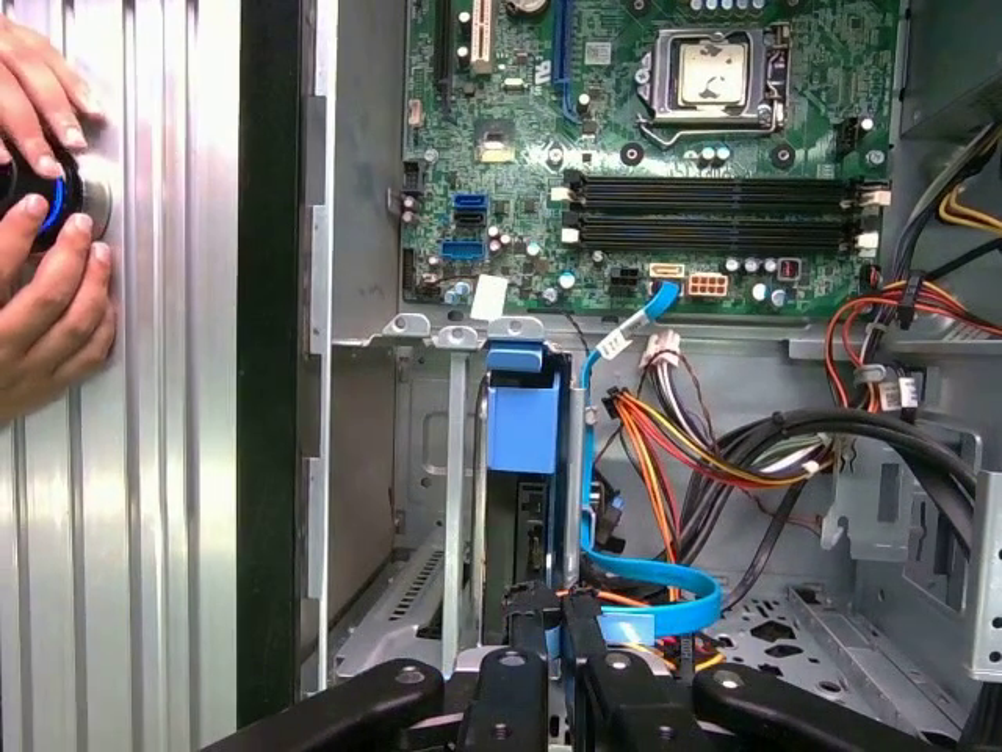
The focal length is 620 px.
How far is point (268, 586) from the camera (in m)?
0.191
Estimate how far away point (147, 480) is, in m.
0.388
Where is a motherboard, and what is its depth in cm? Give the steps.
Location: (603, 149)
Opposite edges: (405, 152), (890, 159)
Size in pixels = √((890 − 405)² + (159 − 152)²) = 485 px
Real size ≈ 25.2 cm
Depth = focal length × real size / size in pixels = 620 × 25.2 / 485 = 32.2 cm
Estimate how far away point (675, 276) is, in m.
0.319
